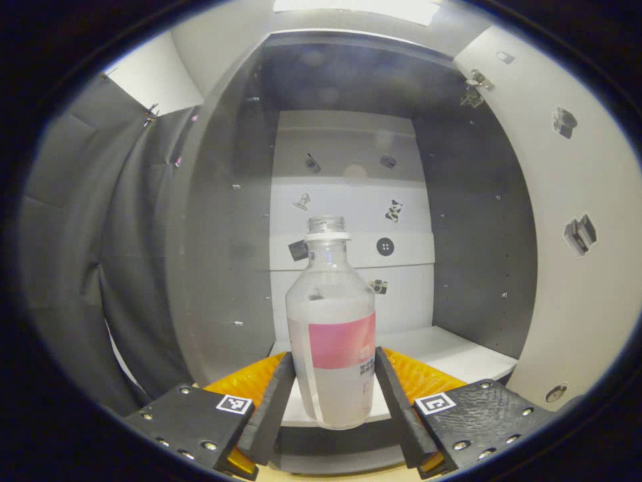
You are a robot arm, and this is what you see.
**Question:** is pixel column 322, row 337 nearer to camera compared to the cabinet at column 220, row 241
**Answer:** yep

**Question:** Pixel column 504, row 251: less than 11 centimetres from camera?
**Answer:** nope

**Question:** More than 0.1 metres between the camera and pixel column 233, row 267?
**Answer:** yep

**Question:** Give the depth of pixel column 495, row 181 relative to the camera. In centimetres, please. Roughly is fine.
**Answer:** 25 centimetres

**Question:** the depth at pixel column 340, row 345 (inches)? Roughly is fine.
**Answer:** 4 inches

